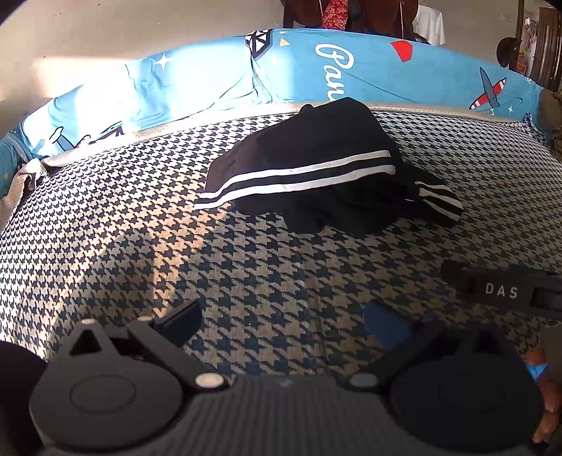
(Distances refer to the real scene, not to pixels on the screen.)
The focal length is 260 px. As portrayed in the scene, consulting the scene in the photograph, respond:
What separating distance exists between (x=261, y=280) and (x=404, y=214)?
191mm

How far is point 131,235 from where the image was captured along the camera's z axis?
0.310 m

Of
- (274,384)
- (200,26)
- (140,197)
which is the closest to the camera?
(274,384)

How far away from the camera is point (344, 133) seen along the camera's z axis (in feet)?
0.806

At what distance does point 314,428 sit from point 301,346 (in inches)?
6.96

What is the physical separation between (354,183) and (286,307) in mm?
134

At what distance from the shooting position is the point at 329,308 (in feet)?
0.767

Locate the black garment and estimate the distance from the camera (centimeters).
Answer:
(316, 168), 25.0 centimeters

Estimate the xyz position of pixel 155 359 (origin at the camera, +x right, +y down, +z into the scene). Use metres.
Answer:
(-0.041, 0.037, 0.069)

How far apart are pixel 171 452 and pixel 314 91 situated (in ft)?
1.928

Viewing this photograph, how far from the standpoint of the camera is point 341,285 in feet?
0.817

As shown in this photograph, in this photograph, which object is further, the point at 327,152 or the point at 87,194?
the point at 87,194

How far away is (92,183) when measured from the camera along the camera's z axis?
15.18 inches

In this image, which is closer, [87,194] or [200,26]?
[87,194]

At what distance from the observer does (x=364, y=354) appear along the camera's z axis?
8.02 inches

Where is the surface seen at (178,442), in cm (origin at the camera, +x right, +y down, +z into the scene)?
(-2.2, 4.0, 3.7)

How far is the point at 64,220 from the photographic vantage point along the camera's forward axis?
337mm

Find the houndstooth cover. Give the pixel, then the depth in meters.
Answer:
(141,218), 0.330 meters

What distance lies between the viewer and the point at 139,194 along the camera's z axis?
361mm
